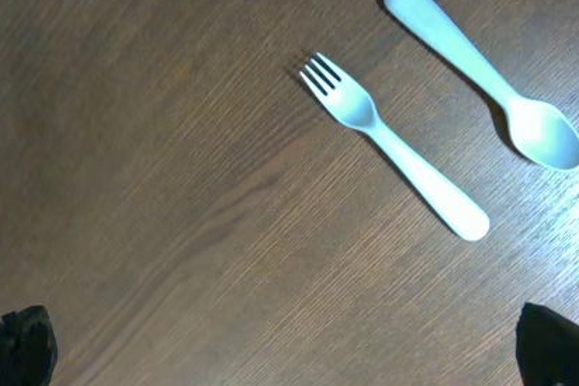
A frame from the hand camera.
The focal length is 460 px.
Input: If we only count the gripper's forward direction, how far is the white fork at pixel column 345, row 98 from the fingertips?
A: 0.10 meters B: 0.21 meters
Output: B
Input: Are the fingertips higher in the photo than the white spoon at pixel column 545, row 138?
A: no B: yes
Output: A
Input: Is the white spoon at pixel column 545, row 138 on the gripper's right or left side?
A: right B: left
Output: A
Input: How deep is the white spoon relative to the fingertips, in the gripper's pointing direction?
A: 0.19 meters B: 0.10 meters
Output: A
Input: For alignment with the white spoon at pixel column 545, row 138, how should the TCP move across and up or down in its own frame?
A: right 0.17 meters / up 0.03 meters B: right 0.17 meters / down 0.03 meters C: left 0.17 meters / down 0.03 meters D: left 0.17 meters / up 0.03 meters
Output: B
